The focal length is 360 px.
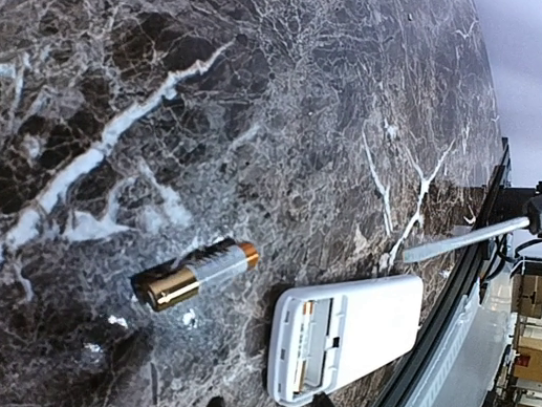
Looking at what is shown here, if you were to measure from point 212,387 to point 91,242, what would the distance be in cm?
7.5

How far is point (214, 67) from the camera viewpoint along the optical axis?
12.7 cm

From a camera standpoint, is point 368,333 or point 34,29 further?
point 368,333

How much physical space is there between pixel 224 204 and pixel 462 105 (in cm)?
34.3

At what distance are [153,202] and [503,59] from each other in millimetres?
662

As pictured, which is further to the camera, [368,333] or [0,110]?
[368,333]

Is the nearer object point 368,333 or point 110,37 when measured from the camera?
point 110,37

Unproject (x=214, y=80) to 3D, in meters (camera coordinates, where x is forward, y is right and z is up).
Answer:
(0.127, -0.021, 0.046)

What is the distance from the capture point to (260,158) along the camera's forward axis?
5.66 inches

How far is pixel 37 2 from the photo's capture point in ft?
0.261

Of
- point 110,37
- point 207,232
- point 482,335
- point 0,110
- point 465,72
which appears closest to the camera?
point 0,110

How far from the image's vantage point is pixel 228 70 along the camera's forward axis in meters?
0.131

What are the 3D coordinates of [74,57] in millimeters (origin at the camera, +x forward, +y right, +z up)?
(90, -58, 44)

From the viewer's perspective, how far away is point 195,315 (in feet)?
0.402

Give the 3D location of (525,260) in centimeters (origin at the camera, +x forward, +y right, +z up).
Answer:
(66.3, 57.4, -12.1)

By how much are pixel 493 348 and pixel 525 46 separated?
575 mm

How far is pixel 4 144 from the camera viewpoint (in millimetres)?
78

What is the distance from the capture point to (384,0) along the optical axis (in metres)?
0.226

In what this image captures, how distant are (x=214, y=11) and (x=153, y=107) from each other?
0.161 feet

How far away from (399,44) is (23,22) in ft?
0.788

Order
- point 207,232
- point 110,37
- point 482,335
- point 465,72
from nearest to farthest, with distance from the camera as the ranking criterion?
point 110,37
point 207,232
point 465,72
point 482,335

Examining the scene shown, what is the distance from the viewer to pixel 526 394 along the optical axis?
3.520m

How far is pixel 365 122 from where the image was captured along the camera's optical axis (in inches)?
7.88
